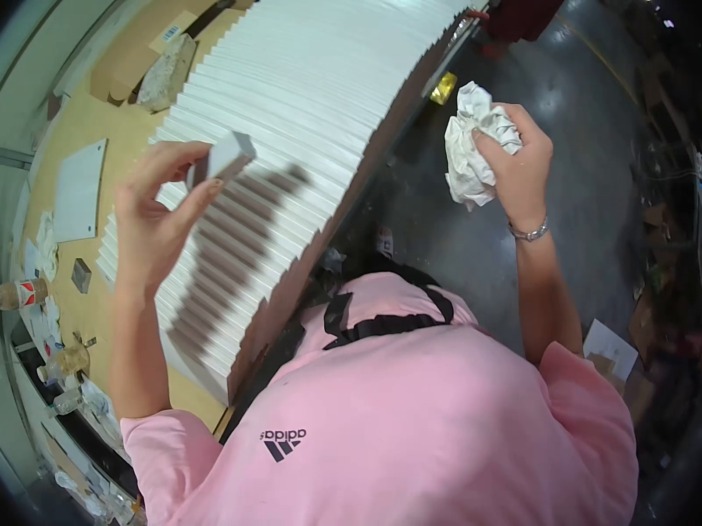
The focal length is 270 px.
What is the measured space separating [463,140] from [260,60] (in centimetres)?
27.4

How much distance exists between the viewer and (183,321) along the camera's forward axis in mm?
291

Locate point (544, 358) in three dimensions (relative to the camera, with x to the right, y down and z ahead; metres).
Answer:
(0.218, 0.109, 0.233)

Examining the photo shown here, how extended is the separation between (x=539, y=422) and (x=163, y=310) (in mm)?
410

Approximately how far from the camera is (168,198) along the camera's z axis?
0.173 m

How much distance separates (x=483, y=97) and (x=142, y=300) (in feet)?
1.119

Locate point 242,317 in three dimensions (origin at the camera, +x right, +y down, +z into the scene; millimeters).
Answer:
(-125, 64, 290)

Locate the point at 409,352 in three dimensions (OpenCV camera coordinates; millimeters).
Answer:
(55, 84, 240)

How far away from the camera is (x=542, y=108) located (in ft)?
4.481

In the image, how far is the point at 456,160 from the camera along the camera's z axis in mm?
247

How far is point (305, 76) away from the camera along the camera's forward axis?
265mm

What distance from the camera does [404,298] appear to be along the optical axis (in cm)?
38.7

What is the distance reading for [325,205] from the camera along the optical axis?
27.9 cm

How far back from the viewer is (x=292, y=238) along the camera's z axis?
0.923ft

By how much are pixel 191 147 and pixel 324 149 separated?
0.146 m

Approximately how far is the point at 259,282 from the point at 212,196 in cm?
12.0

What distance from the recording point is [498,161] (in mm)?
205

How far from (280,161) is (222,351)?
0.769ft
